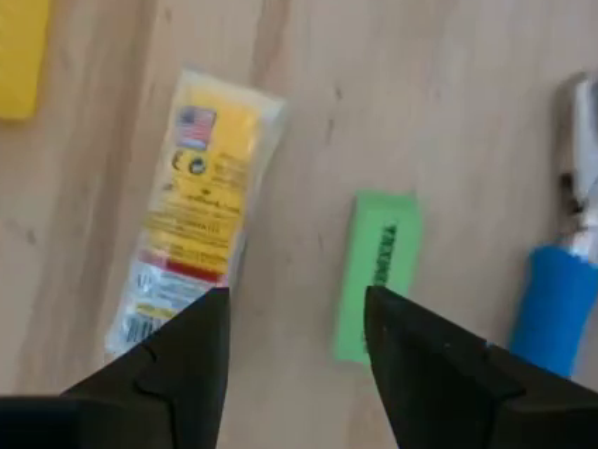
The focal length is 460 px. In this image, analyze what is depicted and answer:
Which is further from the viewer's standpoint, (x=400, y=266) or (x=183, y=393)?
(x=400, y=266)

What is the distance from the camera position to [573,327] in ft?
0.511

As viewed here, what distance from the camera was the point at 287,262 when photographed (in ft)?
0.527

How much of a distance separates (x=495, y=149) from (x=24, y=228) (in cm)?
17.0

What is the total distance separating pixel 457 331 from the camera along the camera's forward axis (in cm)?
8.3

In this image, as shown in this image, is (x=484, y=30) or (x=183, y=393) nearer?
(x=183, y=393)

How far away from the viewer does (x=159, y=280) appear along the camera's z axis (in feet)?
0.453

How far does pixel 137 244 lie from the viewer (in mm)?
143

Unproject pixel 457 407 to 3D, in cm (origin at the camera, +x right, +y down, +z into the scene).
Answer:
(2.3, 2.7, 6.9)

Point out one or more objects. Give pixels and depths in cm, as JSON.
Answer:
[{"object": "yellow packet", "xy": [194, 201], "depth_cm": 14.0}, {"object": "green block", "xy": [377, 273], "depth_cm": 16.0}]

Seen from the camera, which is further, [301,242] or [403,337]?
[301,242]

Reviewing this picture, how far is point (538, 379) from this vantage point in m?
0.066

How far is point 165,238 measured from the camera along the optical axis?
5.46 inches

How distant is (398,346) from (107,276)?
0.111 meters

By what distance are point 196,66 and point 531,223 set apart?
5.13 inches

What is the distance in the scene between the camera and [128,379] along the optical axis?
60 millimetres

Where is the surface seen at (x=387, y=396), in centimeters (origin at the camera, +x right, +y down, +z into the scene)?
(1.8, 3.5, 9.4)

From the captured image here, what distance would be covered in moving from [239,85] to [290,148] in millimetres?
29
